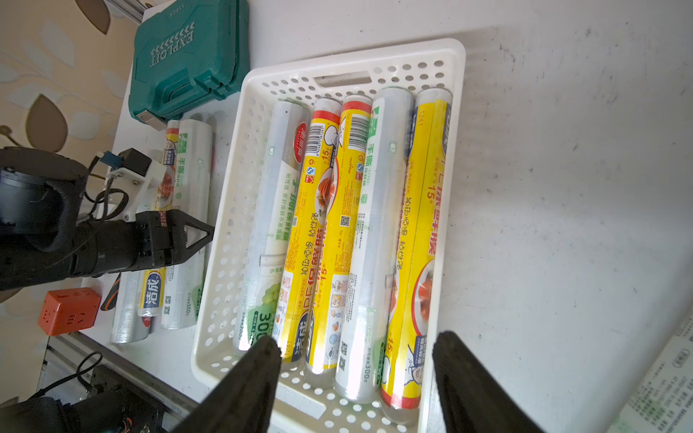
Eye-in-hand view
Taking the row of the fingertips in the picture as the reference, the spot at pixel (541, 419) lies below it.
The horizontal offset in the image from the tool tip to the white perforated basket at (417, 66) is 6 cm to the right.
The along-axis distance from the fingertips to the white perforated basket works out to 21 cm.
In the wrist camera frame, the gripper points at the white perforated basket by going up.
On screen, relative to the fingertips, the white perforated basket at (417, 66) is higher.
